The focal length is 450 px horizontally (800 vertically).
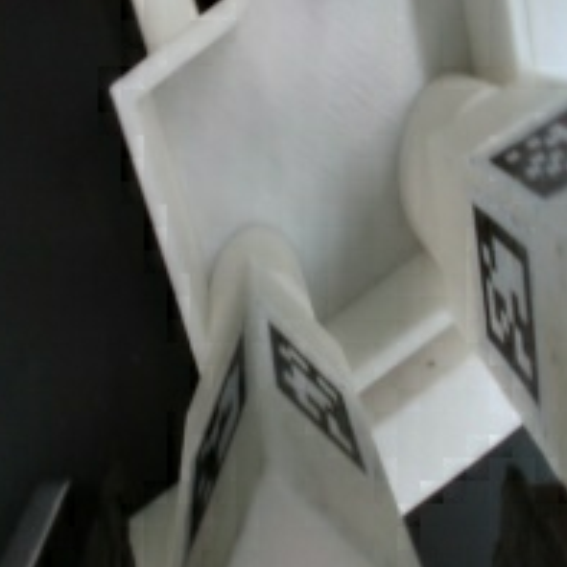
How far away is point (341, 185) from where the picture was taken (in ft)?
0.49

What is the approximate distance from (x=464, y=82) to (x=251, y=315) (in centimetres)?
8.1

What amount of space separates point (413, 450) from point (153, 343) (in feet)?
0.28

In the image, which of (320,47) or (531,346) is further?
(320,47)

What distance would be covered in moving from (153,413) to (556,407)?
0.12 metres

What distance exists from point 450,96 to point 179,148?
81 mm

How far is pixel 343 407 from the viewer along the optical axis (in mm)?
100

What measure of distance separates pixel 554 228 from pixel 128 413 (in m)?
0.13

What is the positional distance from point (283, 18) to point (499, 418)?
95 millimetres

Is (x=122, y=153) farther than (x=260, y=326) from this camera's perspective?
Yes

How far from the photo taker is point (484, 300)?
0.362 feet

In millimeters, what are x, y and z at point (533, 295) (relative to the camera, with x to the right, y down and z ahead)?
(49, 1, 89)

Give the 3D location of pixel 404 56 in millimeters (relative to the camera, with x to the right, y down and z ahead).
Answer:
(38, -41, 143)

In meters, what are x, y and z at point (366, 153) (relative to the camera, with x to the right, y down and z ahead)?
(0.027, -0.024, 0.148)

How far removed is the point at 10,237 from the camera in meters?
0.14

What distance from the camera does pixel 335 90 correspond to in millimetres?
143

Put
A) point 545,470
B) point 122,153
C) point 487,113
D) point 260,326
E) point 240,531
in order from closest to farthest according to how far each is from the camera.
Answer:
point 240,531
point 260,326
point 487,113
point 122,153
point 545,470

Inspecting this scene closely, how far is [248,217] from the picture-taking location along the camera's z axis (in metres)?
0.15

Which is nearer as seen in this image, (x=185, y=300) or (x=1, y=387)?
(x=185, y=300)

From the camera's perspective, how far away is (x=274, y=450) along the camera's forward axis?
0.07 meters

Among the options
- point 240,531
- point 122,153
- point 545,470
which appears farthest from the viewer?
point 545,470

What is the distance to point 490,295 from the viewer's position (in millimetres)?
107

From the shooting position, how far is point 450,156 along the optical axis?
0.374 feet
